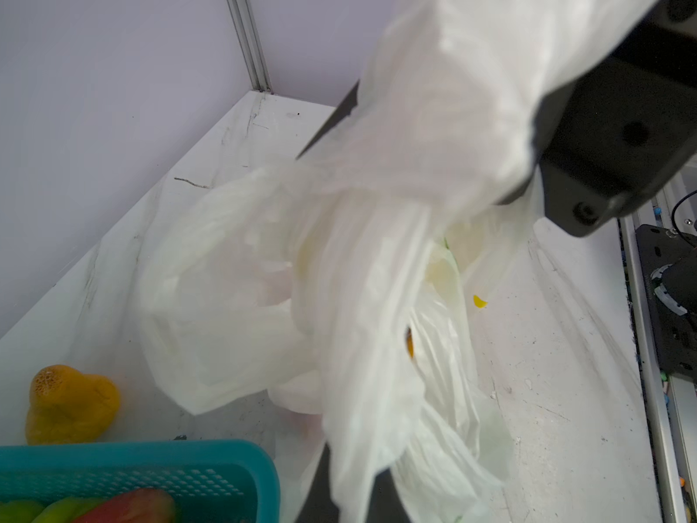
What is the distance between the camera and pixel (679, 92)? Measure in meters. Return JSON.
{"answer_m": 0.066}

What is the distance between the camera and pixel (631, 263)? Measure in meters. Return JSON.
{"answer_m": 0.380}

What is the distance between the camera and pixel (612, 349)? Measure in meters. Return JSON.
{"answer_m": 0.322}

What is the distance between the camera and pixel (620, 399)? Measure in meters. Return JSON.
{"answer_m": 0.296}

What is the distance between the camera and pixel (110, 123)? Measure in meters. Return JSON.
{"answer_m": 0.436}

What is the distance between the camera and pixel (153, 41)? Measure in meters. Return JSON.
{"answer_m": 0.459}

